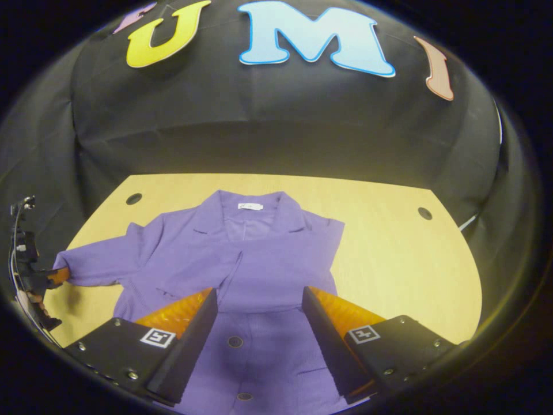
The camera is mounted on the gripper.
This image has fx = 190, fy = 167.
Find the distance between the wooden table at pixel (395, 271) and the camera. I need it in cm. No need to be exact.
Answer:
Around 30 cm.
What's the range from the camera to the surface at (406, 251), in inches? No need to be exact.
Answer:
Maybe 13 in.
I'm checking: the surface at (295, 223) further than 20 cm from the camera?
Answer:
Yes
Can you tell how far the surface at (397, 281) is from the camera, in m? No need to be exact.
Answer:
I'd say 0.28 m.
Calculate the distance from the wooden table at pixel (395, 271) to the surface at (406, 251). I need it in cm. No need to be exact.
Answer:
About 8 cm apart.
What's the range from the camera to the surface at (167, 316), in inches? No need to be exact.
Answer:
I'd estimate 3 in.
